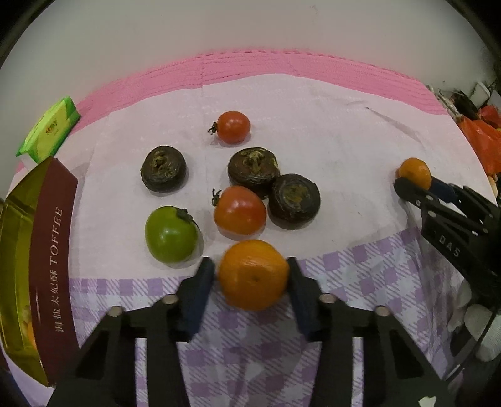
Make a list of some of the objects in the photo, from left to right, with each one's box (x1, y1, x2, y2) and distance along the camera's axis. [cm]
1. dark brown mangosteen: [140, 146, 187, 193], 13.7 cm
2. green tomato: [145, 206, 198, 263], 10.5 cm
3. red tomato: [208, 111, 250, 144], 15.5 cm
4. red tomato: [213, 186, 266, 235], 11.6 cm
5. dark brown mangosteen: [228, 147, 280, 199], 13.4 cm
6. dark brown mangosteen: [269, 174, 321, 225], 12.6 cm

